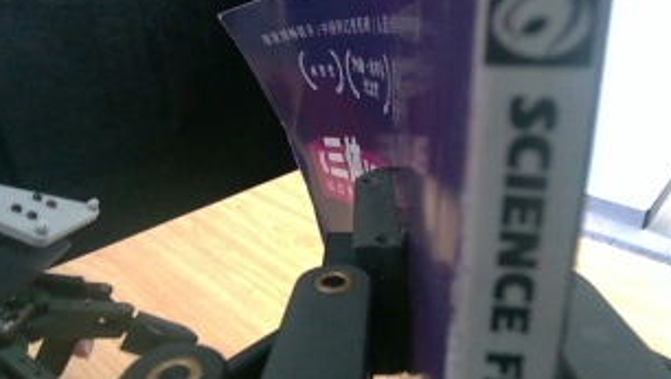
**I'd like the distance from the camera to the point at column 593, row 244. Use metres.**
0.488 metres.

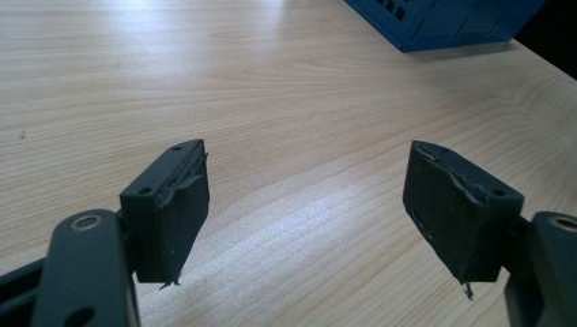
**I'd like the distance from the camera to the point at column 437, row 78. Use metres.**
0.321 metres.

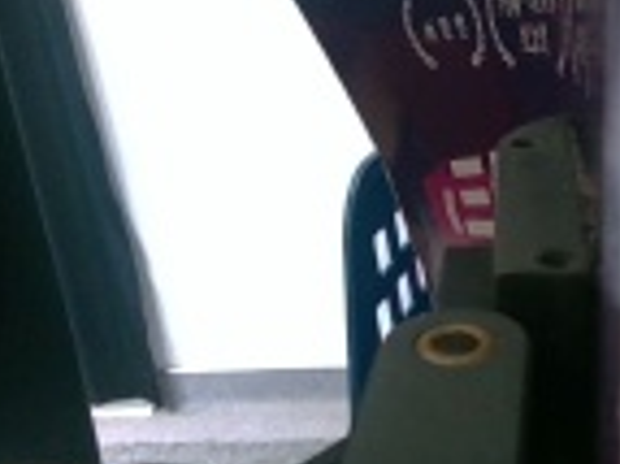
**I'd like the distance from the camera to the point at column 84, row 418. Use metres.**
1.575 metres.

